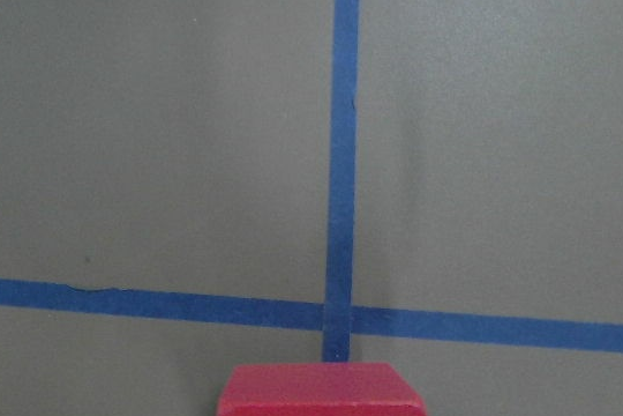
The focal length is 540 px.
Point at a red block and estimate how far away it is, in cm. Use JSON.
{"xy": [329, 401], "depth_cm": 13.8}
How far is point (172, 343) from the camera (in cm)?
20.1
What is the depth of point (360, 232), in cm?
20.5
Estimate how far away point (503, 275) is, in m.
0.20
